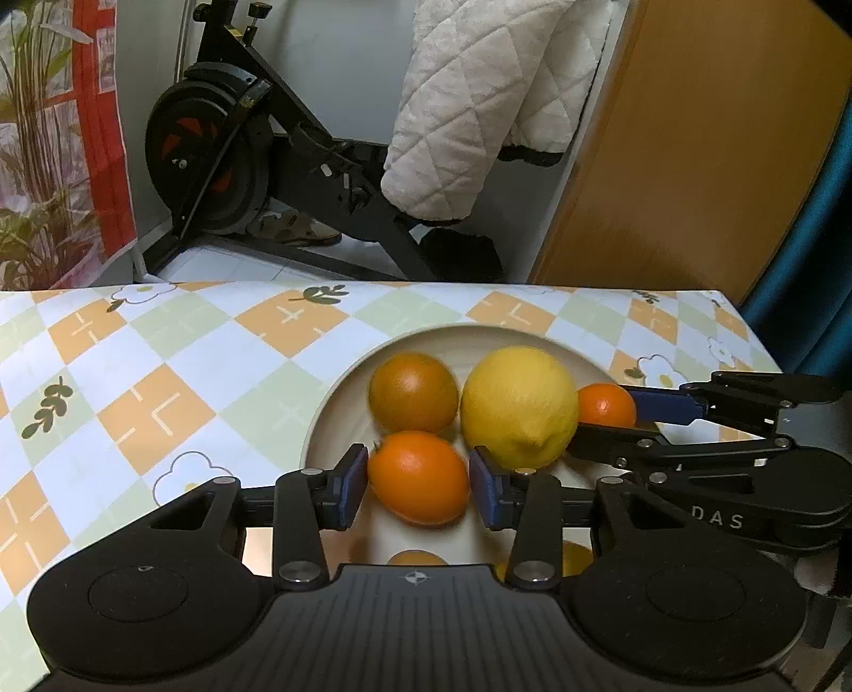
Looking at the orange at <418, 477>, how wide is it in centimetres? Roughly 4.1 cm.
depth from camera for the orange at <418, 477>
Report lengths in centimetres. Roughly 14.0 cm.
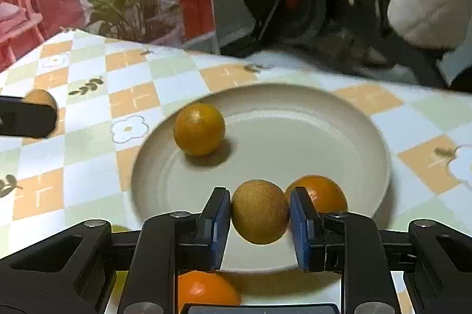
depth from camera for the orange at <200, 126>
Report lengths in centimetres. Roughly 31.0 cm.
